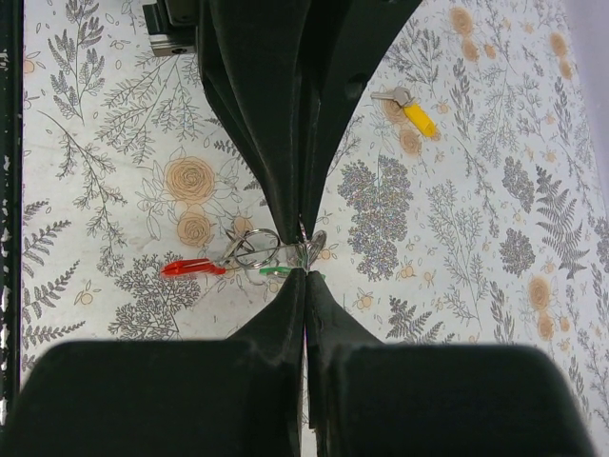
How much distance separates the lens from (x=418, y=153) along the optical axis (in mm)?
407

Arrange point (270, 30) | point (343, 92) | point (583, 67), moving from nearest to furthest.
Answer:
point (270, 30) → point (343, 92) → point (583, 67)

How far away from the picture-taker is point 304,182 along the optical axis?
0.141 m

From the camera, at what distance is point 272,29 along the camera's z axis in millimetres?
83

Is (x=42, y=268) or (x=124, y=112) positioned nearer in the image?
(x=42, y=268)

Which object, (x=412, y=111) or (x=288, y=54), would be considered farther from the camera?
(x=412, y=111)

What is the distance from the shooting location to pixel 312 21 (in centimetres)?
9.4

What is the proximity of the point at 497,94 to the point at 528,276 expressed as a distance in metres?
0.235

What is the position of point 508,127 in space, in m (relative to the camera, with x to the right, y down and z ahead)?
(0.260, -0.137, 0.478)

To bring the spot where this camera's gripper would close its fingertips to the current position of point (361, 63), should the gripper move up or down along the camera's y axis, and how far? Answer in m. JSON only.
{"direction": "up", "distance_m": 0.066}

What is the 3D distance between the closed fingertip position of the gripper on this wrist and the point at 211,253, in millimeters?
169

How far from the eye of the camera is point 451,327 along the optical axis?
389 millimetres

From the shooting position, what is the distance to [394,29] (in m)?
0.095

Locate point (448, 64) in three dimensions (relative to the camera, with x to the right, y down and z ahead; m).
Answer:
(0.171, -0.205, 0.449)

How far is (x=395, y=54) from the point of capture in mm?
416

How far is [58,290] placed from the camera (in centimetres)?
25.4

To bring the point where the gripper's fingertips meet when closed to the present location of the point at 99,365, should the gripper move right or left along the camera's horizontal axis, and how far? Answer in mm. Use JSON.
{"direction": "left", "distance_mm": 18}

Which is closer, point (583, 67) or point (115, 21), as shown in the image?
point (115, 21)

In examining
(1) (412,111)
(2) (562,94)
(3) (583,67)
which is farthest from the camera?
(3) (583,67)

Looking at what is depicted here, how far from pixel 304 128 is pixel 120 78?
0.787ft

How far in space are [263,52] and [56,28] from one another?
28.3 centimetres

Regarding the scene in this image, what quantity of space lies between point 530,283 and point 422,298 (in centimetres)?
16.9

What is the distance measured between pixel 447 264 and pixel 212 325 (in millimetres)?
253

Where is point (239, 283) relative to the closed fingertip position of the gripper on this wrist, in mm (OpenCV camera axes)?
(-55, 23, 156)

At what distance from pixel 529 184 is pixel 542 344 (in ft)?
0.655

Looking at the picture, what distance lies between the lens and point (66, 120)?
0.272 meters

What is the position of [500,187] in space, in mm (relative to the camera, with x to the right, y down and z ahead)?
(237, -56, 454)
